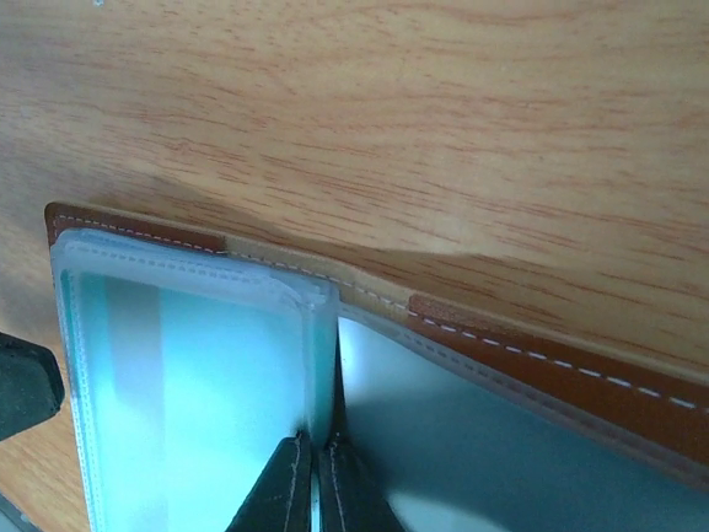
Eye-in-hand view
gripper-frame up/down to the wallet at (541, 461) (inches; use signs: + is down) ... -0.6
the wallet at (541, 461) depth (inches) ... 2.9
